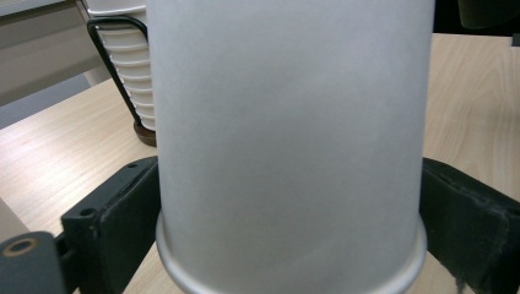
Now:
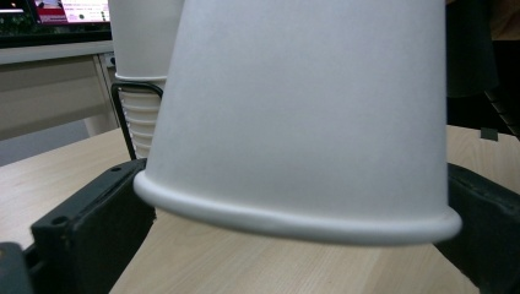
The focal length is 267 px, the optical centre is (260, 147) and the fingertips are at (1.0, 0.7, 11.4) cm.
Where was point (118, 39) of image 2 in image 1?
out of view
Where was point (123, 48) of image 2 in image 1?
out of view
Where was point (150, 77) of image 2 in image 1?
[126, 9]
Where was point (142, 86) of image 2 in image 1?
[120, 20]
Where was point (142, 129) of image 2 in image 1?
[131, 71]
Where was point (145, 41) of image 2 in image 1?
out of view
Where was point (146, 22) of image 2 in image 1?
out of view
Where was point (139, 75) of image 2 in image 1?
[113, 7]
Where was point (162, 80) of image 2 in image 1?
[141, 11]
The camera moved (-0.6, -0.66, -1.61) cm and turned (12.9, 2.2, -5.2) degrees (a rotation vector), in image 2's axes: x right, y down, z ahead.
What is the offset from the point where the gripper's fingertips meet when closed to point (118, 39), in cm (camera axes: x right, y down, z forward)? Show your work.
Same point in image 1: out of view, so can't triangulate
Depth ≈ 24.2 cm
Right of the camera = (x - centre x) * depth / focal length = (118 - 260) * 24.2 / 267 = -12.9 cm
Down from the camera = (y - centre y) * depth / focal length = (39 - 147) * 24.2 / 267 = -9.8 cm
Offset = (right, down, depth) - fingertips = (-12.9, -9.8, 24.2) - (1.0, 0.7, 11.4) = (-13.9, -10.5, 12.8) cm
Between the fingers? no
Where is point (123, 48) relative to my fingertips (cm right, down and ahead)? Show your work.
Same point in image 1: out of view, so can't triangulate
Depth ≈ 24.2 cm
Right of the camera ≈ -12.5 cm
Down from the camera ≈ -9.1 cm
Offset = (right, down, depth) - fingertips = (-12.5, -9.1, 24.2) - (1.0, 0.7, 11.4) = (-13.5, -9.8, 12.8) cm
Between the fingers? no
